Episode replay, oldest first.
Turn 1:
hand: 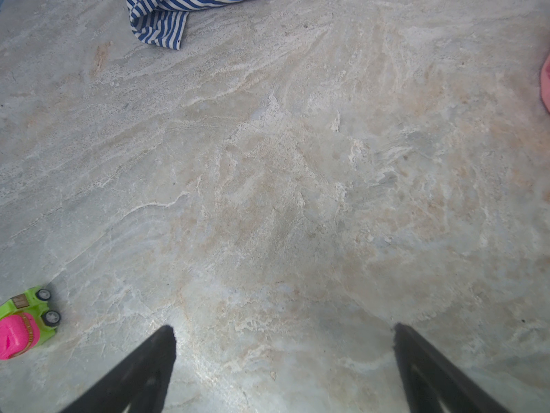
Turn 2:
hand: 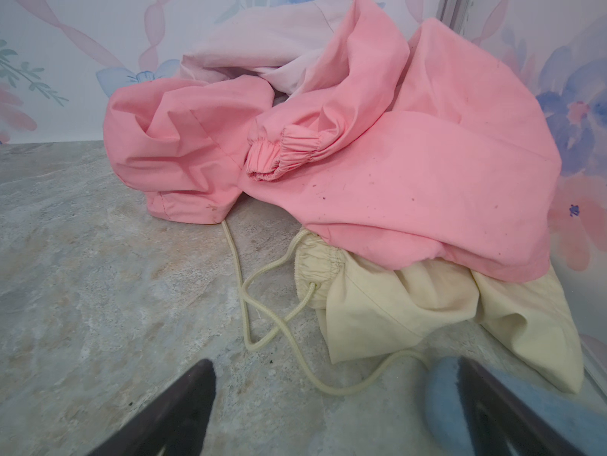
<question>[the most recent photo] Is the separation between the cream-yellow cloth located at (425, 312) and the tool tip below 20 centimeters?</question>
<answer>Yes</answer>
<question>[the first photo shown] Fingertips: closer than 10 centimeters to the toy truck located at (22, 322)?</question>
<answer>No</answer>
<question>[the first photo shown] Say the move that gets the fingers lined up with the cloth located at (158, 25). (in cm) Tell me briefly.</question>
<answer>About 16 centimeters to the left and 15 centimeters up.</answer>
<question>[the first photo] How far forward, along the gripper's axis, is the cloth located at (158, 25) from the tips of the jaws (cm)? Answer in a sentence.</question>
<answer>That'd be 31 centimeters.</answer>
